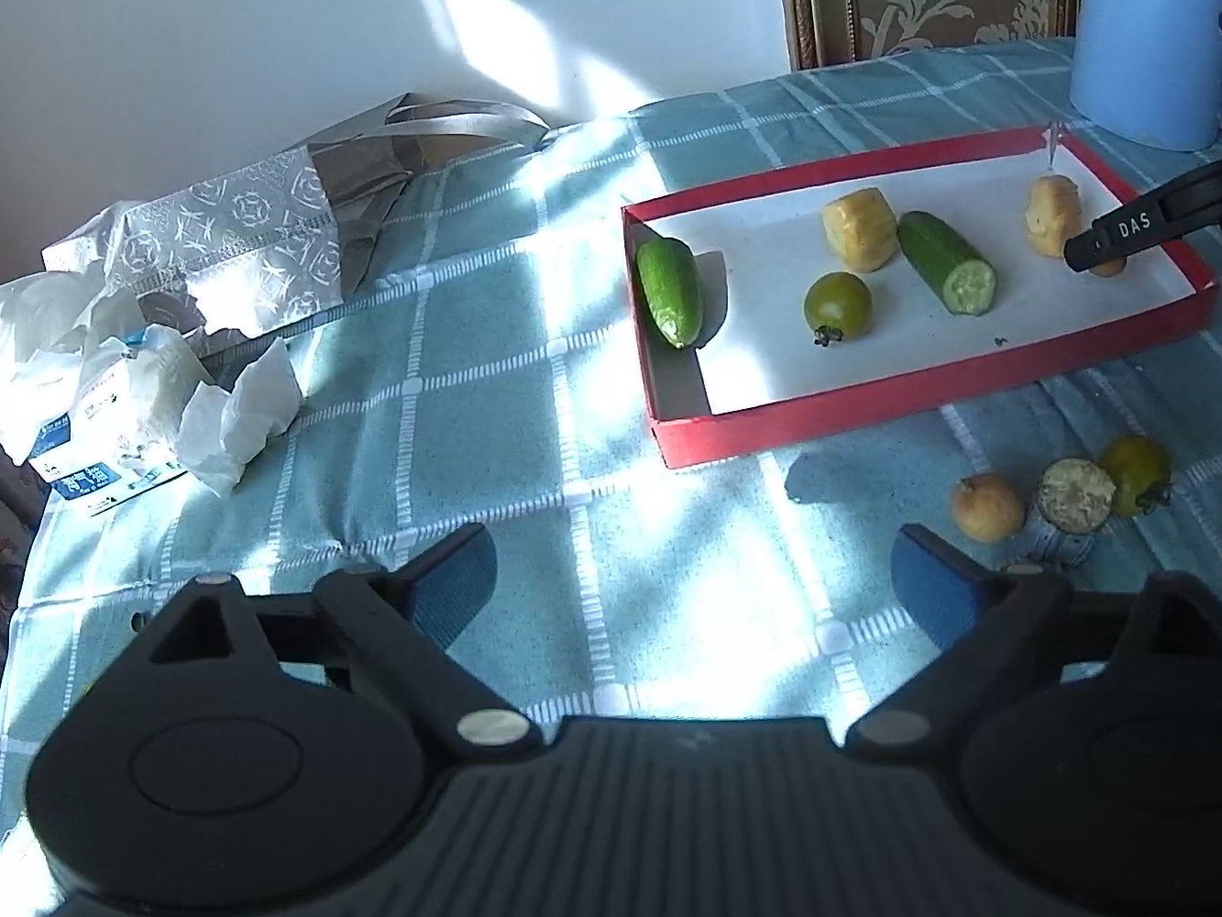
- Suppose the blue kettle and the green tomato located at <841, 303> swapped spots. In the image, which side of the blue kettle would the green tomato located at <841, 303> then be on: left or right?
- Right.
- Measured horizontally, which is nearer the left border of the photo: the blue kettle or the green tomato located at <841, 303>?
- The green tomato.
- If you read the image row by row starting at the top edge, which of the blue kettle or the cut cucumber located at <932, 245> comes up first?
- The blue kettle.
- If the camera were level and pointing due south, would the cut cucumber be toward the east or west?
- West.
